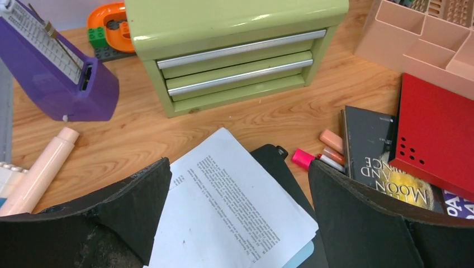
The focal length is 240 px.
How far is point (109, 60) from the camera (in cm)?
47.5
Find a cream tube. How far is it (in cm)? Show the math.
Pixel: (42, 168)
Opposite edges: (30, 168), (50, 182)
Size in the image = √((50 − 30)² + (182 − 168)²) = 24 px
True size ≈ 3.4 cm
Depth = focal length × true size ÷ size in the image = 240 × 3.4 ÷ 24 = 34.0 cm
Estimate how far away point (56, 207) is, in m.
0.076
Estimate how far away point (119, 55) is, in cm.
47.2
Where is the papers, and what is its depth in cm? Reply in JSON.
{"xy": [229, 207], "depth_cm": 34.7}
